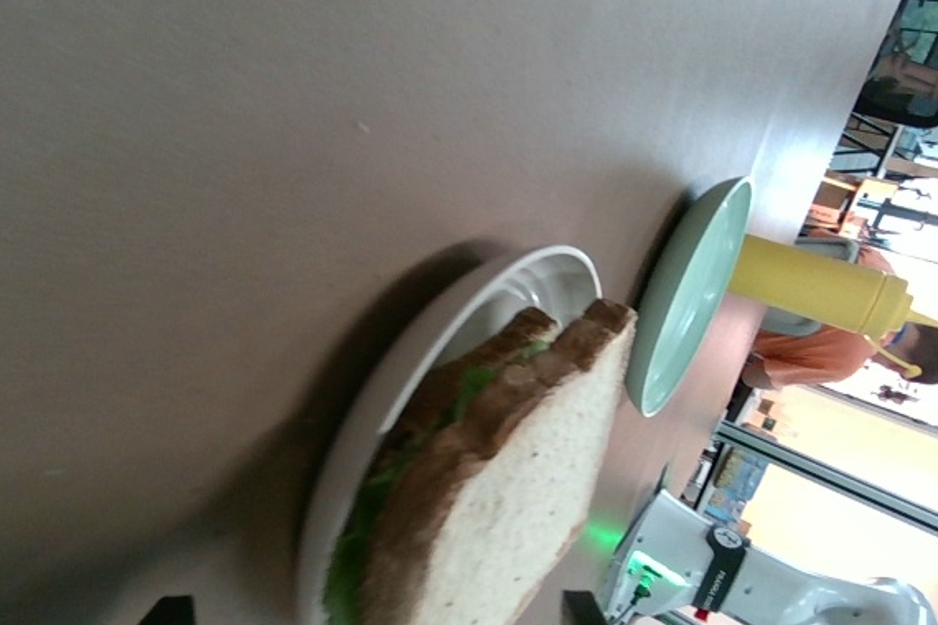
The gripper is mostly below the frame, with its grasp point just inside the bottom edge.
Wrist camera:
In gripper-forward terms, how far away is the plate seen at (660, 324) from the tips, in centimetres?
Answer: about 27.5 centimetres
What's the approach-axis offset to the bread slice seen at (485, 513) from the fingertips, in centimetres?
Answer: about 3.1 centimetres
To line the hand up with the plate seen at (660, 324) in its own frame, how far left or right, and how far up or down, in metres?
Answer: right by 0.171 metres, up by 0.069 metres
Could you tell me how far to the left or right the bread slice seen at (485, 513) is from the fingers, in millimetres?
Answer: right by 29 millimetres
